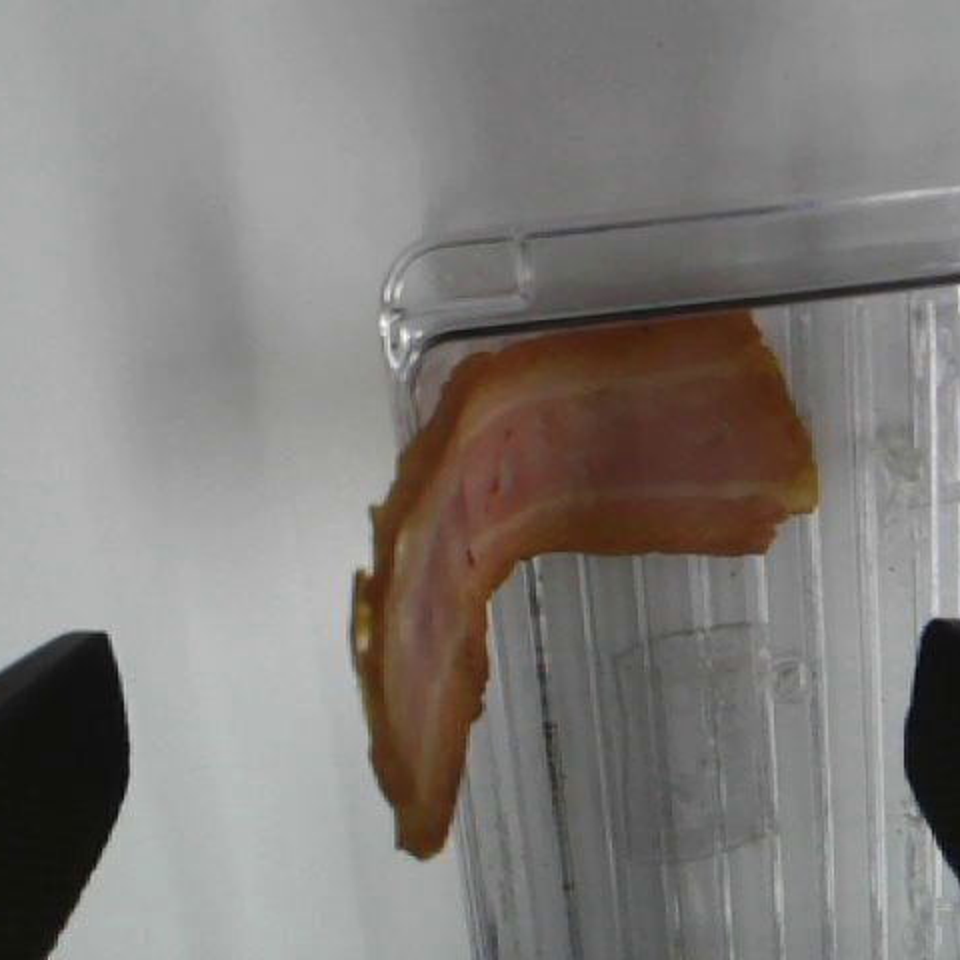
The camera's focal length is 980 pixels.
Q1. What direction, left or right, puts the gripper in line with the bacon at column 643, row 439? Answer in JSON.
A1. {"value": "right"}

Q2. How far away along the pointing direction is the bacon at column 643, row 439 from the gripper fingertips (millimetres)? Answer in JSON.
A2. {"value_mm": 70}

